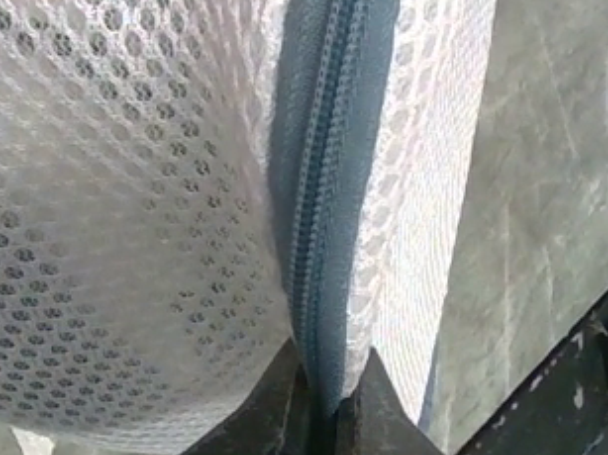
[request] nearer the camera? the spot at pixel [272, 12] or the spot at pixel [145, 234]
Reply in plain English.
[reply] The closer one is the spot at pixel [272, 12].
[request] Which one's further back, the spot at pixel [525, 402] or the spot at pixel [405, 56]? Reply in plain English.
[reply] The spot at pixel [525, 402], I'd say.
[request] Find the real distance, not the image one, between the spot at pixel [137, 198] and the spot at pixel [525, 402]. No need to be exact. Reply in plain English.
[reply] Best guess: 32 cm.
